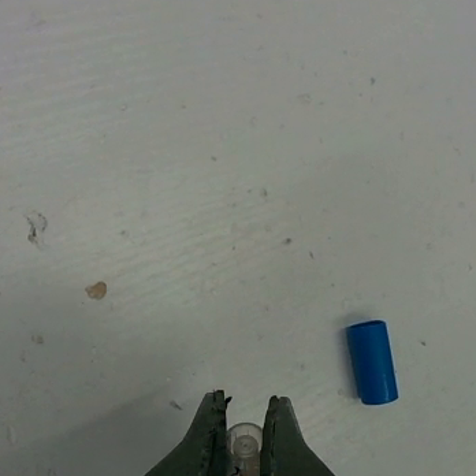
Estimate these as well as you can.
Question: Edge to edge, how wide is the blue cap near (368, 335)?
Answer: About 15mm.

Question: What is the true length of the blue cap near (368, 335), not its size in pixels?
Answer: Looks like 33mm.

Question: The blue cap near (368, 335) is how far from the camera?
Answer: Close to 203mm.

